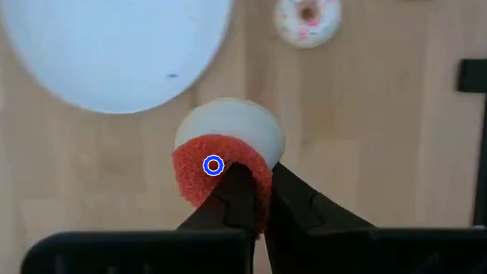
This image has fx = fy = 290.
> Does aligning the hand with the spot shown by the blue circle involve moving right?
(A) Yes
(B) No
B
